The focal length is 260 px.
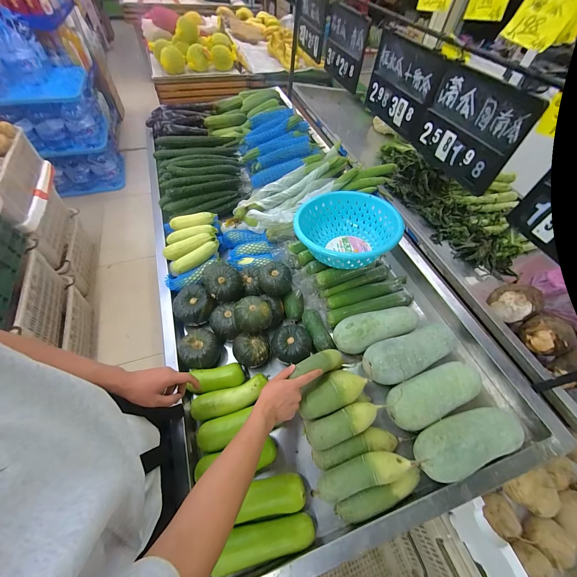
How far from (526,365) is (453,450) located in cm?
34.6

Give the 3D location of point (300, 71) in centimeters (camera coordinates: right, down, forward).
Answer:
(9.5, -179.5, 212.5)

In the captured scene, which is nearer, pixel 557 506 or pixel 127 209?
pixel 557 506

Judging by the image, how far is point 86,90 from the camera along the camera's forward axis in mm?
1988

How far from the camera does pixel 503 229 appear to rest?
111.3 centimetres

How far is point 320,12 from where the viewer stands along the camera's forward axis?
1.149 meters

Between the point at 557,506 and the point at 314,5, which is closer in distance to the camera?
the point at 557,506

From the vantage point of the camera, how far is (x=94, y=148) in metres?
2.019

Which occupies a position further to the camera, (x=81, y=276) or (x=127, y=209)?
(x=127, y=209)

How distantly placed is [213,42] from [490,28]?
218.1 cm

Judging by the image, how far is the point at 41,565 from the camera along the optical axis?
18.8 cm

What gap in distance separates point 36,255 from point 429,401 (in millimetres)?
1667

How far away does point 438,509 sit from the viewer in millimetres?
500

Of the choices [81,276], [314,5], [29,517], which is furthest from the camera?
[81,276]

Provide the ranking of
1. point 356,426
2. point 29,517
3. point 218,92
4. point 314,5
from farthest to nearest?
point 218,92 → point 314,5 → point 356,426 → point 29,517

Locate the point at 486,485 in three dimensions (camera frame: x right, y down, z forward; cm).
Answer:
(40.1, 39.7, 52.0)

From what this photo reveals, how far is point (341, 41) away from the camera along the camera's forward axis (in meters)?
1.059

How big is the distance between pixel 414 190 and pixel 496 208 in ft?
1.473

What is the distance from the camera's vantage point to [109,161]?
2207mm

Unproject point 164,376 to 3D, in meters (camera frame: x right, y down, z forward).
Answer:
(-0.247, 0.176, 0.511)

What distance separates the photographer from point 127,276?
1.859 meters

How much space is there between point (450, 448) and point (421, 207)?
954 millimetres

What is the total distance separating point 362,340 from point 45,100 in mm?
2528
